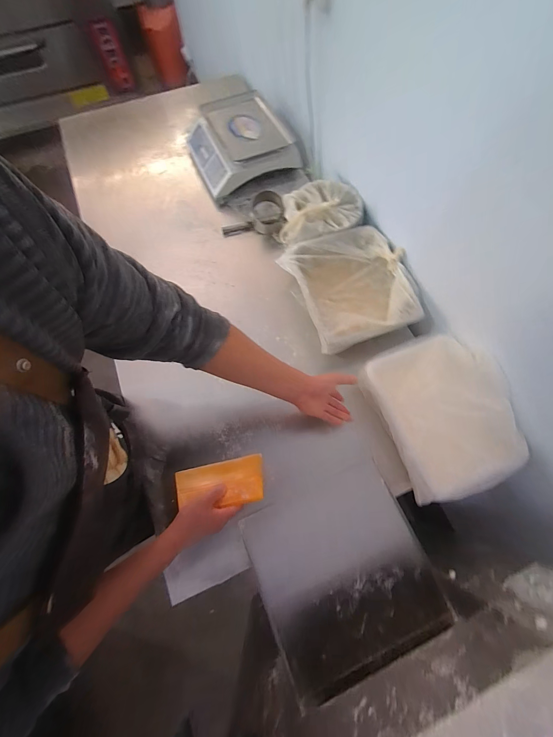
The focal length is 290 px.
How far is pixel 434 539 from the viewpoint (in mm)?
853

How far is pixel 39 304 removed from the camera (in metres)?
0.22

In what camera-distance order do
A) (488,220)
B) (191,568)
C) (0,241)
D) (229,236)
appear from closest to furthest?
1. (0,241)
2. (191,568)
3. (229,236)
4. (488,220)

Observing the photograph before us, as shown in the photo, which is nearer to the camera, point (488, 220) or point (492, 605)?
point (492, 605)

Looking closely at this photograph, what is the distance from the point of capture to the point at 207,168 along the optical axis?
101.9 cm

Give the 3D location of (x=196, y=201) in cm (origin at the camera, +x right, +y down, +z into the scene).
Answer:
(-29.0, -60.5, 104.3)

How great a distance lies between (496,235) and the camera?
129.2cm

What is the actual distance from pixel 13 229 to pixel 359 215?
0.83 metres

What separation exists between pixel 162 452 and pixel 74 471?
0.49m

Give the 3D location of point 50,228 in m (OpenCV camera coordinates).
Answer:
(-0.166, -0.103, 0.212)

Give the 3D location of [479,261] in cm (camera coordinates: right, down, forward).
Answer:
(98.9, -52.1, 140.7)

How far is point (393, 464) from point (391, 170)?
126.1 centimetres

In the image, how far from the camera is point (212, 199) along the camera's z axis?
1.03 meters

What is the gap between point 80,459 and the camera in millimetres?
263

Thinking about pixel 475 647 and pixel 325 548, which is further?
pixel 325 548

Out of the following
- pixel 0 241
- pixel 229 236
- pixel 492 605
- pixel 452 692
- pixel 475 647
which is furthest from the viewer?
pixel 229 236

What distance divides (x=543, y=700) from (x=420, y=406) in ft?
1.38

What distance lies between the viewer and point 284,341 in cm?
81.6

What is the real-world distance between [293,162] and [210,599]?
179.3 cm

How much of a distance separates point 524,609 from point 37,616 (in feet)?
1.93

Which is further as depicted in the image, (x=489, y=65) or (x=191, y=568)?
(x=489, y=65)

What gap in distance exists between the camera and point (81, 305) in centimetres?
25.6

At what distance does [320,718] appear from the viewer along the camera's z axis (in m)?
0.38
